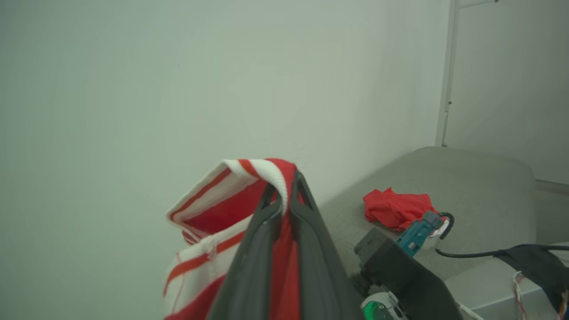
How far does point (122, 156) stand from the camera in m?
0.39

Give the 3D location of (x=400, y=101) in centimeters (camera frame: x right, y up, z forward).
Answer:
(56.8, 34.2, 106.5)

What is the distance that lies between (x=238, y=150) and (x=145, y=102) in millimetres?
232

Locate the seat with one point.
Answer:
(480, 177)

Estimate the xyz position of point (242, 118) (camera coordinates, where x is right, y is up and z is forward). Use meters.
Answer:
(-0.114, 0.132, 0.547)

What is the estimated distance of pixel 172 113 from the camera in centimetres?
43.5

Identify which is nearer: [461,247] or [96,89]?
[96,89]

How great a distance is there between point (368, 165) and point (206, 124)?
0.81 meters

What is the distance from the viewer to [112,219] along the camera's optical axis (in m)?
0.40

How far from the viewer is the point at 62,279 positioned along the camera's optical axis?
363 mm

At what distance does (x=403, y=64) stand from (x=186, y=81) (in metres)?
1.04

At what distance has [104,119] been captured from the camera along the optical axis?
361 millimetres

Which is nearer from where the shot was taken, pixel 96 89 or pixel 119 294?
pixel 96 89

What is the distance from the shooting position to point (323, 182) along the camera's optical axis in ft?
2.73

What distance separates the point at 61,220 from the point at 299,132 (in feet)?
1.95

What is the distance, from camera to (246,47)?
50.3 centimetres

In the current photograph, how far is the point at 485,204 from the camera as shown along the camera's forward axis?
63.8 centimetres

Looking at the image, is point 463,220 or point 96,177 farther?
point 463,220
